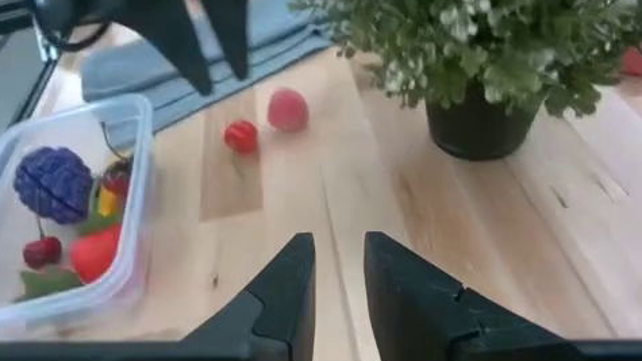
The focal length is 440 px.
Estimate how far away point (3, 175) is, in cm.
30.7
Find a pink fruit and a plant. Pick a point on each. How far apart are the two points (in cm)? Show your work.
Pink fruit: pixel (288, 107), depth ≈ 33.7 cm
Plant: pixel (510, 8), depth ≈ 16.8 cm
Gap across the image ≈ 8.9 cm
Depth gap = 33.7 − 16.8 = 16.9 cm
Distance = √(gap across the image² + depth gap²) = √(8.9² + 16.9²) = 19.1 cm
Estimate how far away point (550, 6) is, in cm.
16.7
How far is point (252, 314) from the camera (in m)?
0.065
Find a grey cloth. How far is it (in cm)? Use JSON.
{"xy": [129, 68], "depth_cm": 44.3}
